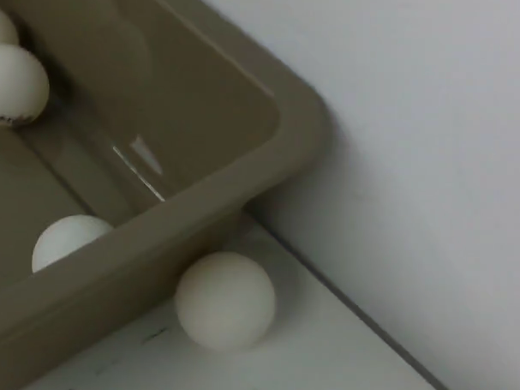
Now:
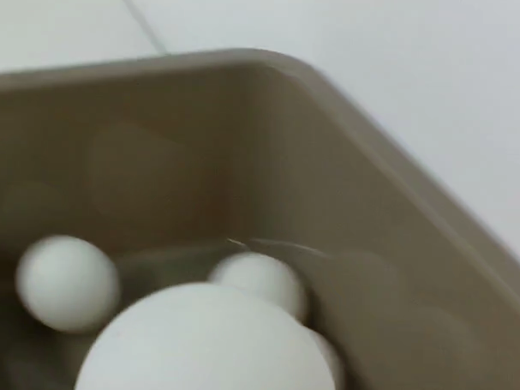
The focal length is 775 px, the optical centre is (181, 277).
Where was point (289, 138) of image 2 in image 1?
out of view
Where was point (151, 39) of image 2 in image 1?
out of view
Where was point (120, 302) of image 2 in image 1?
out of view
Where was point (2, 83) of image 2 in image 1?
out of view
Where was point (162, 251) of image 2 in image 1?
out of view
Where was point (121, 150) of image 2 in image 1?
out of view
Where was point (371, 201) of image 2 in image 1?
out of view
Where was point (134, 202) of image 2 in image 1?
out of view
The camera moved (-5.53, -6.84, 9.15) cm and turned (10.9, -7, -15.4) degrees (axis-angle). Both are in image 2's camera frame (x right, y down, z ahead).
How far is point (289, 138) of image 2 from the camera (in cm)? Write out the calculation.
In image 1: out of view, so can't triangulate
Depth ≈ 33.4 cm
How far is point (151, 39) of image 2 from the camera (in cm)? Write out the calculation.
In image 1: out of view, so can't triangulate
Depth ≈ 55.0 cm
